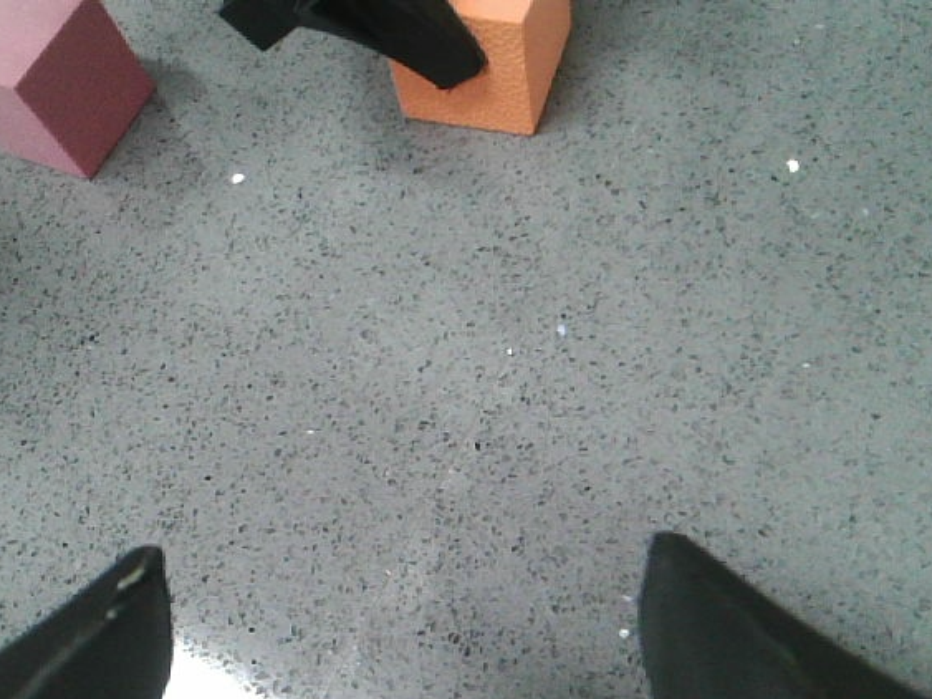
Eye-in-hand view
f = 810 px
1. My fingers vs the pink-red cube at <47, 73>: how far apart, left to right?
0.156m left to line up with the pink-red cube at <47, 73>.
2. In a straight line, how far is the orange cube at <520, 33> from the fingertips?
0.249m.
3. From the fingertips, how far forward (along the gripper axis) is the pink-red cube at <47, 73>?
About 0.271m, forward only.
4. How should the TCP move vertically in its camera image, up or down, to point straight at the pink-red cube at <47, 73>?
Up, in the image.
